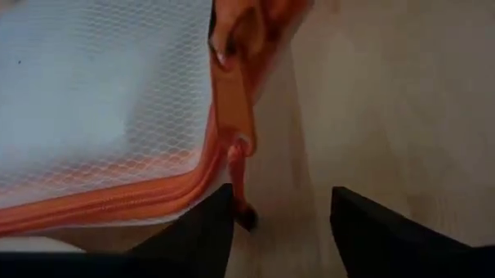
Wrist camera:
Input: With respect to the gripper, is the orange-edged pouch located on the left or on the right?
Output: Left.
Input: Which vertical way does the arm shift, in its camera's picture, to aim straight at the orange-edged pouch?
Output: Up.
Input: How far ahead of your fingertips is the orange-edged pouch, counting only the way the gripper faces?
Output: 0.046 m.
